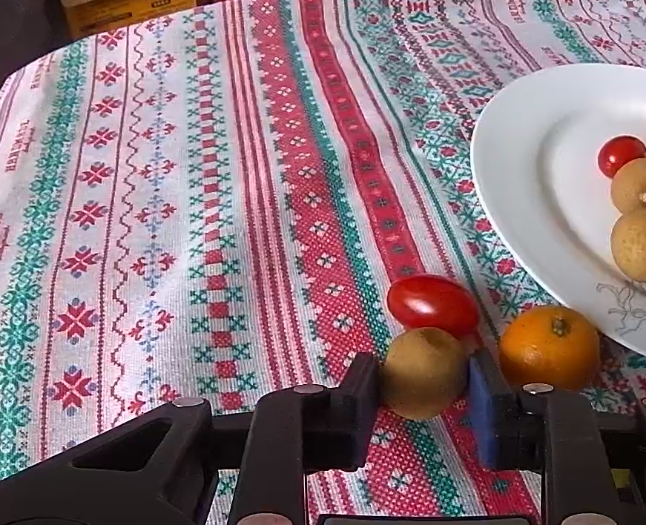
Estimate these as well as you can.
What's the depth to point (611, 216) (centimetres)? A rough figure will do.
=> Approximately 21 cm.
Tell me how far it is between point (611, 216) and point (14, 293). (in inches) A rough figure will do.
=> Approximately 10 in.
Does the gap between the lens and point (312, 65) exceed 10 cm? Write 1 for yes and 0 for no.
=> 1
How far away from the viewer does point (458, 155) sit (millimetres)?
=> Approximately 237 mm.
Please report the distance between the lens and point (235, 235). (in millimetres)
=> Approximately 208 mm.
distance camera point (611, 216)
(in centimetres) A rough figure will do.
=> Approximately 21 cm.
